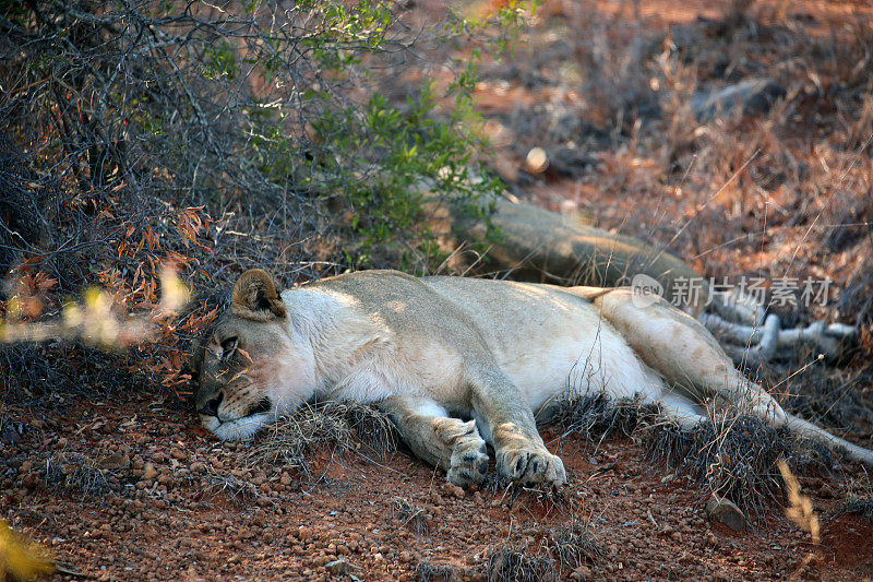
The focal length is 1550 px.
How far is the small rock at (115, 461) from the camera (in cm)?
642.6
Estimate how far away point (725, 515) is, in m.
6.676
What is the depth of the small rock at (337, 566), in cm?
548.4
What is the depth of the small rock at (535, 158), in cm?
1748.4
